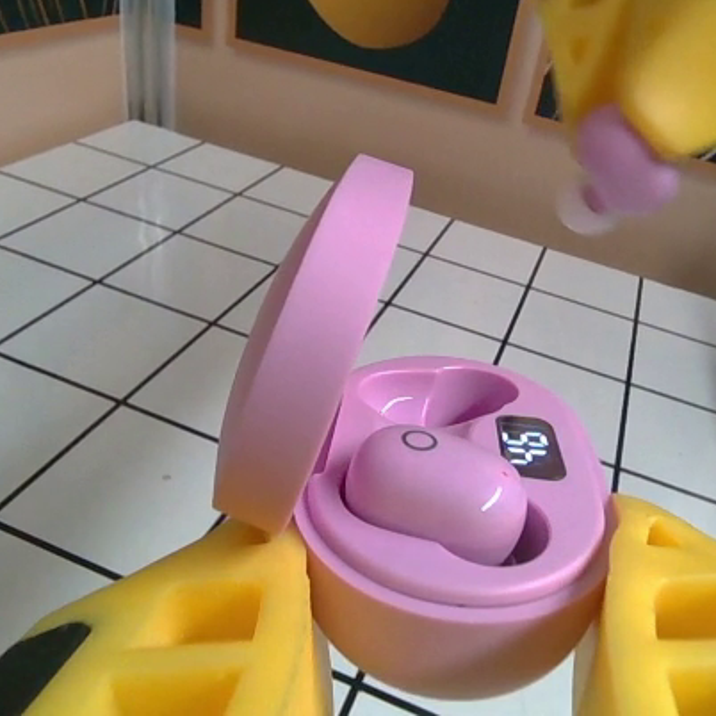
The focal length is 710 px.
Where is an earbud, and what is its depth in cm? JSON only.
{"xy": [421, 483], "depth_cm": 8.1}
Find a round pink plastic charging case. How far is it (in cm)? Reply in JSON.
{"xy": [440, 626], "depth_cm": 7.2}
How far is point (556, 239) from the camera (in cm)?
78.3
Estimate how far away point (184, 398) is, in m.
0.442
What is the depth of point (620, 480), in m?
0.451
